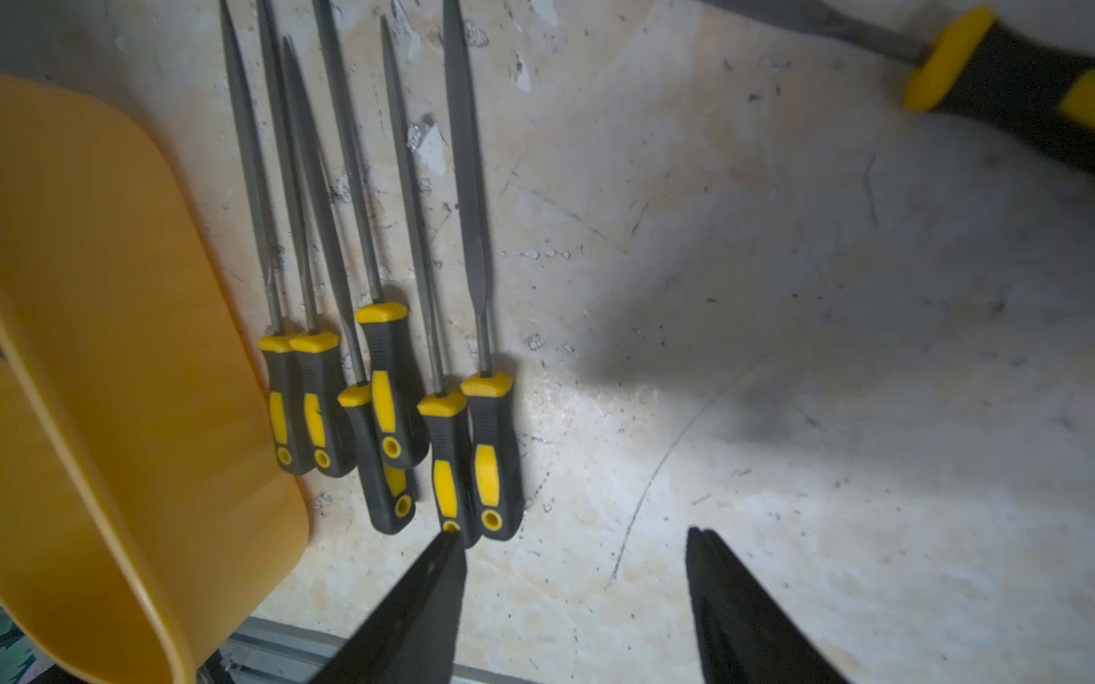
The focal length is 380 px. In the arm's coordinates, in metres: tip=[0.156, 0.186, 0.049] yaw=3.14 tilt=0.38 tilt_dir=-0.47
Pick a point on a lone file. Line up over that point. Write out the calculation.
Lone file: pixel (1007, 77)
Going straight down, the gripper lands at: (615, 455)
Offset right in the image: about 0.074 m
Offset up in the image: about 0.100 m
Image right, in the arm's axes = (cos(yaw), sin(yaw)) = (cos(3.14), sin(3.14)) = (-1.000, 0.002)
Image up, in the arm's axes = (-sin(yaw), cos(yaw)) = (-0.002, -1.000)
Move = offset right * image right + offset up * image up = 0.074 * (-1.000, 0.002) + 0.100 * (-0.002, -1.000) = (-0.074, -0.100) m
Target = tip + move = (0.156, 0.186) + (-0.074, -0.100) = (0.082, 0.086) m
Distance to move = sqrt((-0.074)^2 + (-0.100)^2) = 0.124 m
Lined up already (within 0.02 m)? 0.124 >= 0.02, so no
